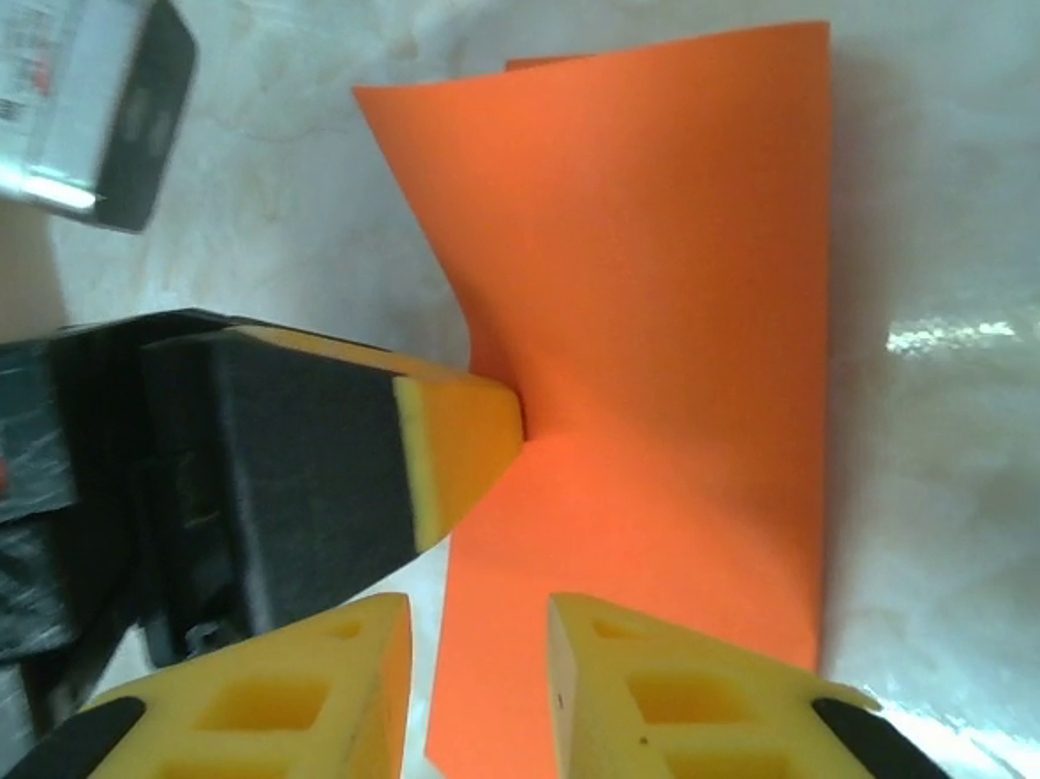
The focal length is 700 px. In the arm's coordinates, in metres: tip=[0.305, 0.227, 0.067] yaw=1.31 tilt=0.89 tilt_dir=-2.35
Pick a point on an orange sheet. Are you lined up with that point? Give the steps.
Orange sheet: at (623, 207)
Where the gripper would land if lowered straight down: (695, 536)
Gap right in the picture ≈ -0.011 m
Gap up in the picture ≈ 0.062 m
Picture right, in the arm's axes = (cos(yaw), sin(yaw)) = (cos(1.31), sin(1.31)) = (0.258, 0.966)
Picture up, in the arm's axes = (-sin(yaw), cos(yaw)) = (-0.966, 0.258)
Move = gap right × picture right + gap up × picture up = -0.011 × (0.258, 0.966) + 0.062 × (-0.966, 0.258) = (-0.063, 0.005) m
New position = tip + move = (0.305, 0.227) + (-0.063, 0.005) = (0.242, 0.232) m
Distance to move = √((-0.063)² + 0.005²) = 0.063 m
Lined up (within 0.02 m)? 0.063 ≥ 0.02, so no
